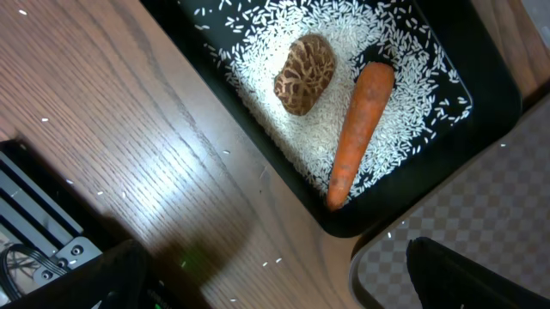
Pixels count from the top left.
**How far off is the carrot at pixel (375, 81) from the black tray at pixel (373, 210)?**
11.8 cm

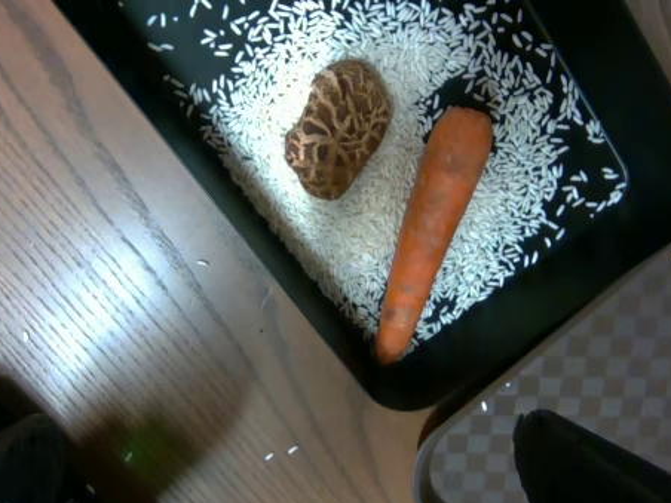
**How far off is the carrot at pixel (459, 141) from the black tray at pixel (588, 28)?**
7.8 cm

